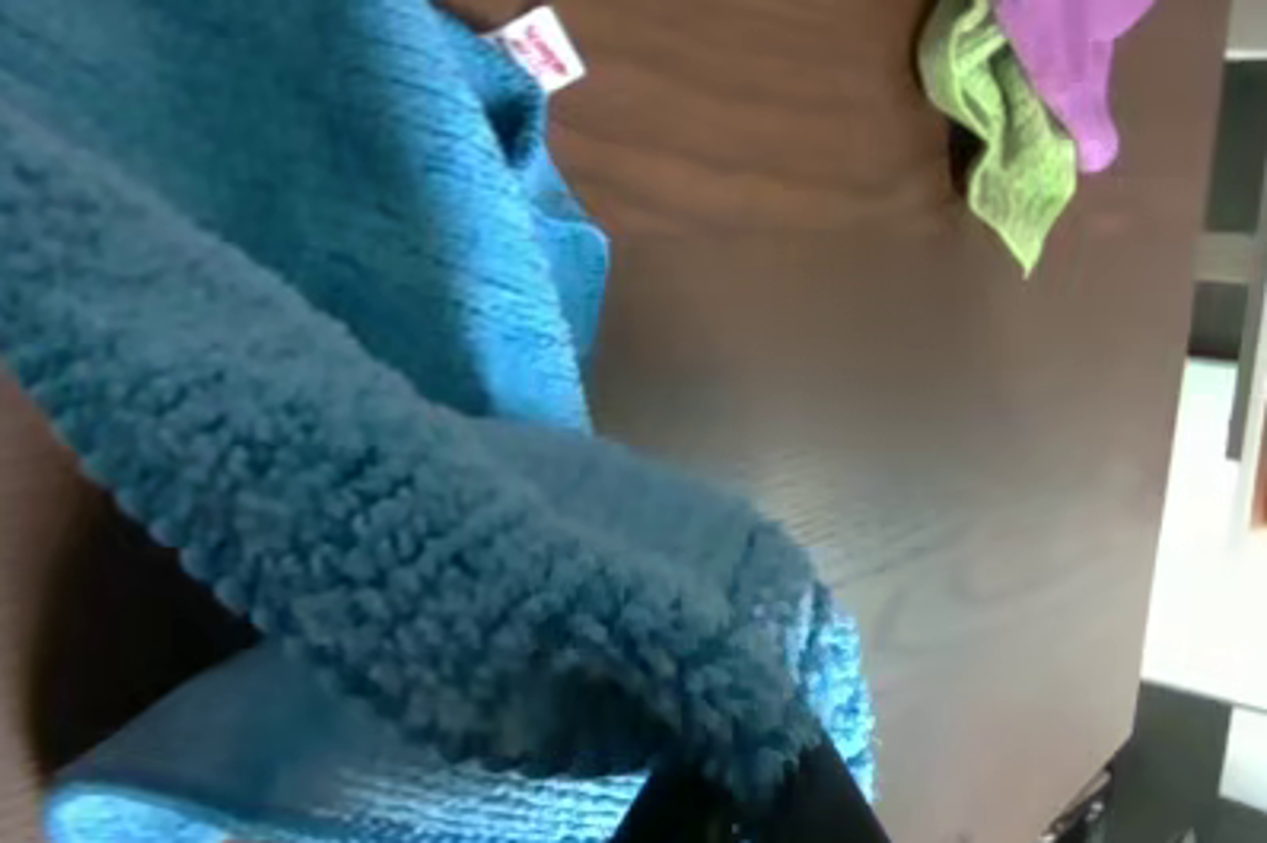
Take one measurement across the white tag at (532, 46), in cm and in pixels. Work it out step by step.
True size ≈ 2.0 cm
Endpoints: (517, 20), (555, 86)
Size in the image = √((555 - 517)² + (86 - 20)²) = 76 px
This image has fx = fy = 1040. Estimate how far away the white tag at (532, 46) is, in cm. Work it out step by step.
Distance from the camera = focal length × true size / size in the image = 1040 × 2.0 / 76 = 27.4 cm
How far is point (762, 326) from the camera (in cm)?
39.8
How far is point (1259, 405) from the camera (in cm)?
111.4
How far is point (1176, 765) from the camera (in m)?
3.309
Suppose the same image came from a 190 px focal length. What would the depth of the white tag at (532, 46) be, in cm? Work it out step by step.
Distance from the camera = focal length × true size / size in the image = 190 × 2.0 / 76 = 5.0 cm
